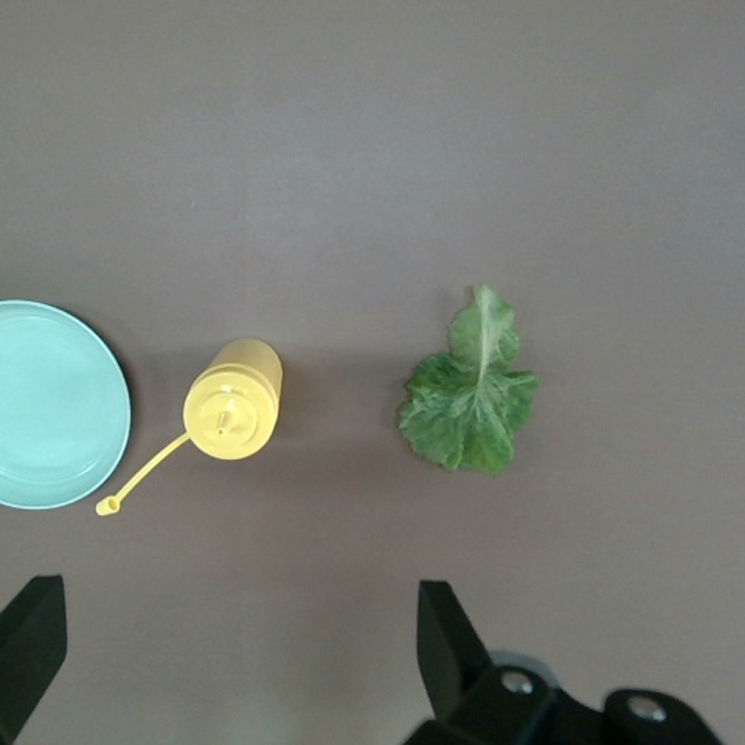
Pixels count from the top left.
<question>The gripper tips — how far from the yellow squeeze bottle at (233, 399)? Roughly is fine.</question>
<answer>~23 cm</answer>
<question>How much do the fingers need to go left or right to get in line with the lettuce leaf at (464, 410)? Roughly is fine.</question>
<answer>right: 17 cm</answer>
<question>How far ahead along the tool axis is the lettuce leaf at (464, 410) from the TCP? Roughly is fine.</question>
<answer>~38 cm</answer>
